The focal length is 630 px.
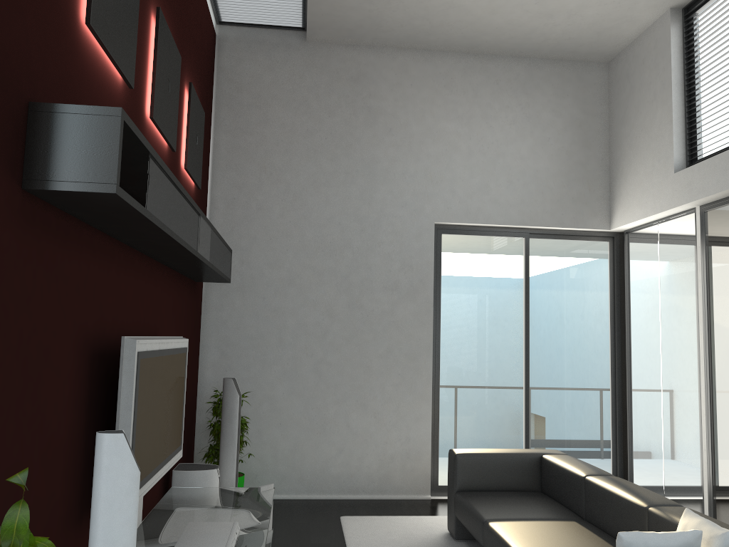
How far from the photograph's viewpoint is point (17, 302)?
2.10 m

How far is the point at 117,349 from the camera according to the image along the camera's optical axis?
3.28 meters

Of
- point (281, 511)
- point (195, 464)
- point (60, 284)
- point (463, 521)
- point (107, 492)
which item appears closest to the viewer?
point (107, 492)

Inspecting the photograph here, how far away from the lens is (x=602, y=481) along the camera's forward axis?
3969mm

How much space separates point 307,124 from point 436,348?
259cm

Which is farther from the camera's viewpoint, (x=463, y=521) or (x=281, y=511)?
(x=281, y=511)

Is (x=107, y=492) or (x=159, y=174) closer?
(x=107, y=492)

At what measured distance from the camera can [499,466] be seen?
4851 mm

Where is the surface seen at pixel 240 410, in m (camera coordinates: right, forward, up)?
(-1.01, 5.13, -1.11)

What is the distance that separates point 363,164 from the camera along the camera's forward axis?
20.8 ft

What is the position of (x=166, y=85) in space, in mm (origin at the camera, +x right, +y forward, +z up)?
(-1240, 3963, 1177)

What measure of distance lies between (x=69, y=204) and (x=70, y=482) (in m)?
1.19

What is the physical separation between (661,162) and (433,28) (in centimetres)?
245

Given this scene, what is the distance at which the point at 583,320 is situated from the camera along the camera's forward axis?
6545 mm

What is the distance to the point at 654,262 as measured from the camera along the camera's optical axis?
5.99m

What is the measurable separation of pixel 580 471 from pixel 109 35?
12.5 feet

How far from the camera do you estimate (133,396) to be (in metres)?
2.89

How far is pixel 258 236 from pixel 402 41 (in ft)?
8.01

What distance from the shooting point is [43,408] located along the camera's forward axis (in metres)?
2.35

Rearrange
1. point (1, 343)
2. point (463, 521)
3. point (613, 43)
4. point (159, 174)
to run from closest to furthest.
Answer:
point (1, 343)
point (159, 174)
point (463, 521)
point (613, 43)

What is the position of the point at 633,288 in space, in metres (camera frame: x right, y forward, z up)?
(2.71, 6.36, -0.15)

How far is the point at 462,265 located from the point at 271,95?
2.57 m

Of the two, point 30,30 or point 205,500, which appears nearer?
point 30,30
